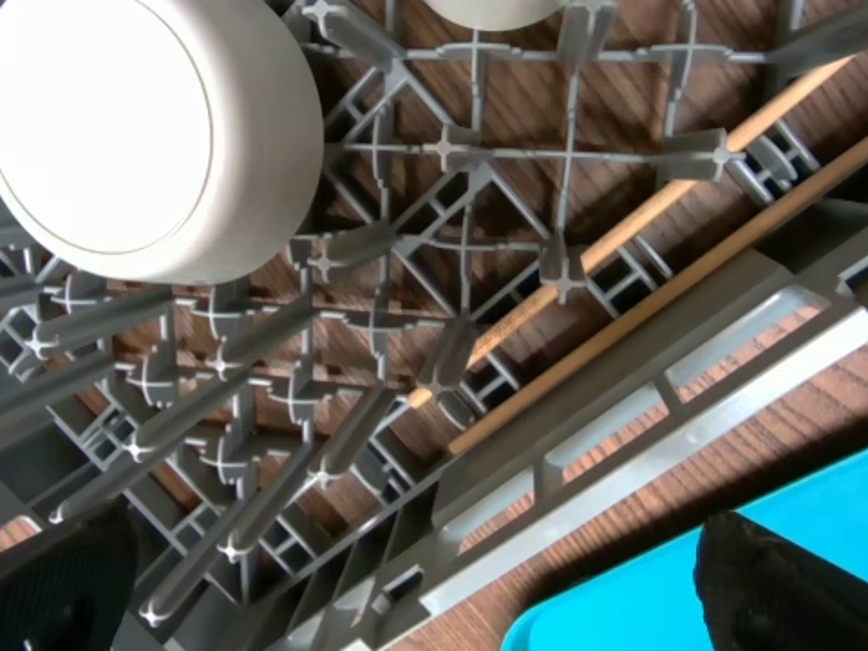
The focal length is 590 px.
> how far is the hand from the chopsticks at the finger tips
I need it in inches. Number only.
7.1
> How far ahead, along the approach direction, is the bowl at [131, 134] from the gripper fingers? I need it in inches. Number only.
4.6
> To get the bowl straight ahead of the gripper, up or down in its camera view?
up
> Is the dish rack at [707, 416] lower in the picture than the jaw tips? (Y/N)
N
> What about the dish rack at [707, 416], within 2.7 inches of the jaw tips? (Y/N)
N
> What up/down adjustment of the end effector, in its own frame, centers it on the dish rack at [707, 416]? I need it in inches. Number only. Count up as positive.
-0.9
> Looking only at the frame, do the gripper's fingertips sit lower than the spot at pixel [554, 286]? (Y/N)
Y
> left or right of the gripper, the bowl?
left
